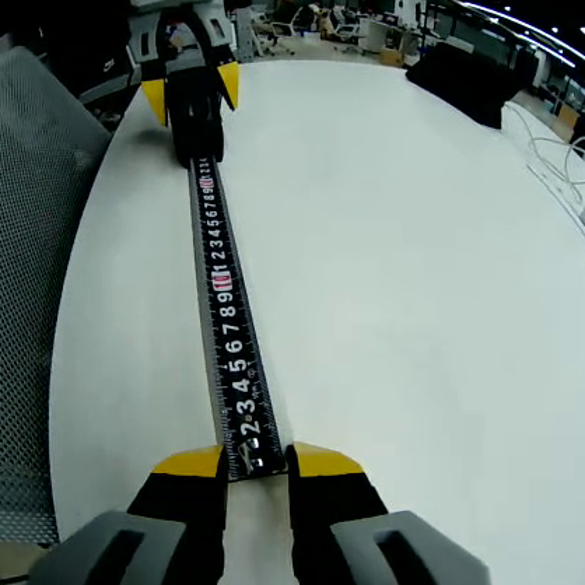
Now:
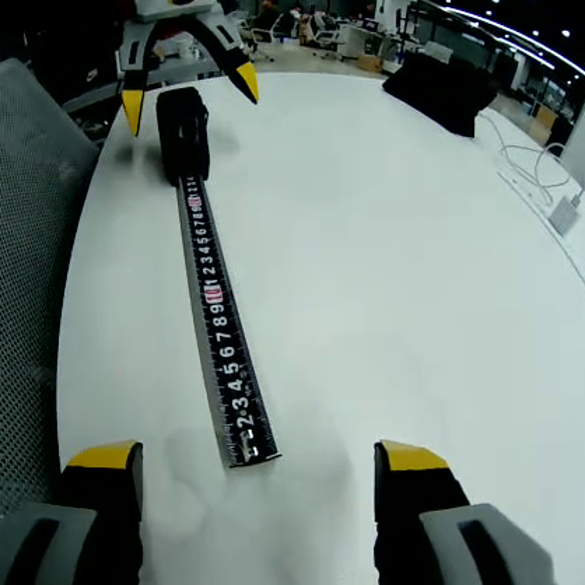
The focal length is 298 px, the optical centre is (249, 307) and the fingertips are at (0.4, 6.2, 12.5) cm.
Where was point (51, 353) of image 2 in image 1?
[49, 337]
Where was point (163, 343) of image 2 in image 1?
[165, 334]
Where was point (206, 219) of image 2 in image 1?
[218, 200]
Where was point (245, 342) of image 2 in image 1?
[255, 336]
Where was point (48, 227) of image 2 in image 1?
[56, 211]
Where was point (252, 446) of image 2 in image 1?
[256, 457]
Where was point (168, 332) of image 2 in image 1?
[171, 322]
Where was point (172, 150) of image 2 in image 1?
[182, 129]
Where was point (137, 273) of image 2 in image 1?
[143, 258]
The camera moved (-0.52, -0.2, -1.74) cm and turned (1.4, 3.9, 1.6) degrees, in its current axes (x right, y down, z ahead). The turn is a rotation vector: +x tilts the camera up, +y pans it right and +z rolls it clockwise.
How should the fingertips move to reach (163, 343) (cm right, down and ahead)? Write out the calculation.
In image 1: (165, 334)
Lens distortion: small
Corrected for the turn = (165, 334) rotated by (-1.4, -3.9, -1.6) degrees = (143, 345)
Shift in x = 143 − 163 = -20 px
Pixels from centre = 143 − 249 = -106 px
Depth = (focal length × move right − pixels from centre × move ahead) ÷ shift = (298 × (-0.52) − (-106) × (-1.74)) ÷ (-20) = (-154.96 − 184.44) ÷ (-20) = -339.4 ÷ (-20) = 17.0 cm
Right of the camera = (x − centre x) × depth ÷ focal length = (163 − 249) × 17.0 ÷ 298 = -4.9 cm
Down from the camera = (y − centre y) × depth ÷ focal length = (343 − 307) × 17.0 ÷ 298 = 2.1 cm
Offset = (right, down, depth) − fingertips = (-4.9, 2.1, 17.0) − (0.4, 6.2, 12.5) = (-5.3, -4.1, 4.5) cm
Between the fingers? no
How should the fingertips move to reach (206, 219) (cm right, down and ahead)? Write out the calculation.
In image 1: (218, 200)
Lens distortion: small
Corrected for the turn = (218, 200) rotated by (-1.4, -3.9, -1.6) degrees = (195, 208)
Shift in x = 195 − 206 = -11 px
Pixels from centre = 195 − 249 = -54 px
Depth = (focal length × move right − pixels from centre × move ahead) ÷ shift = (298 × (-0.52) − (-54) × (-1.74)) ÷ (-11) = (-154.96 − 93.96) ÷ (-11) = -248.92 ÷ (-11) = 22.6 cm
Right of the camera ≈ -3.4 cm
Down from the camera ≈ -7.0 cm
Offset = (right, down, depth) − fingertips = (-3.4, -7.0, 22.6) − (0.4, 6.2, 12.5) = (-3.8, -13.2, 10.1) cm
Between the fingers? no
